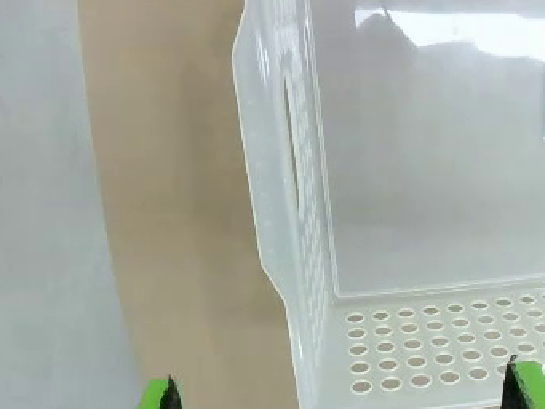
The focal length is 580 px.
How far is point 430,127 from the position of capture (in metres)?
0.243

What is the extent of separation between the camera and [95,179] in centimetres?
116.0

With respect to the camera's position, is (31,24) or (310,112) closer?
(310,112)

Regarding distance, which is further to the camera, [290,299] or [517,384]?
[290,299]

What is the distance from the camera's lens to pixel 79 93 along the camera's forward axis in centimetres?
109.9

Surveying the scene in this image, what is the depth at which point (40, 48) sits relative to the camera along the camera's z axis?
107.5 centimetres

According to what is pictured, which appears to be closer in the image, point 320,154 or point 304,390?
point 304,390

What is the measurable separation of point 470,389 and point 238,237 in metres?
0.124

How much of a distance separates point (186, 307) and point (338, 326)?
0.078 metres

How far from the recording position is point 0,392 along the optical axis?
1.399 metres

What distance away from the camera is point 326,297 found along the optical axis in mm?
268

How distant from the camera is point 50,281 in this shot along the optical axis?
4.123 feet

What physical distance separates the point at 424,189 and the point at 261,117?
107 mm

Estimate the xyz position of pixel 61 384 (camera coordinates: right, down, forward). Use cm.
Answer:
(-54.2, 45.2, 136.3)

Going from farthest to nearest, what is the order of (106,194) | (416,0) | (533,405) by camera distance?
1. (106,194)
2. (416,0)
3. (533,405)

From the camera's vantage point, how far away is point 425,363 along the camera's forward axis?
229mm

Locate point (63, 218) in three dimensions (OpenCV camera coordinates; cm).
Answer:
(-45.3, 2.8, 119.8)

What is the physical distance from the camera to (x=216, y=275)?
10.92 inches

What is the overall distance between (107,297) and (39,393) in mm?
398

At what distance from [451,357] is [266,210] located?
0.356 feet

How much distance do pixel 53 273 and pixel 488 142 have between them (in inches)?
46.57

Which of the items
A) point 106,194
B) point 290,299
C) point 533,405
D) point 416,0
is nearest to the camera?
point 533,405

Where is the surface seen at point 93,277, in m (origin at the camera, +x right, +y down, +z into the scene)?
(-0.399, 0.160, 1.242)
